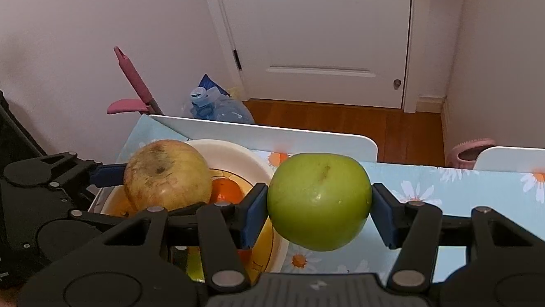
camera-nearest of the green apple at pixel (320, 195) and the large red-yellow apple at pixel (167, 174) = green apple
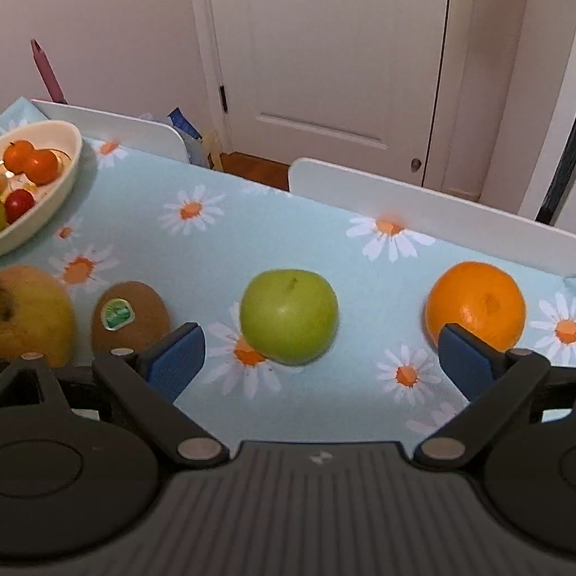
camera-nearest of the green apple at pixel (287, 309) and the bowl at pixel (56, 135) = green apple
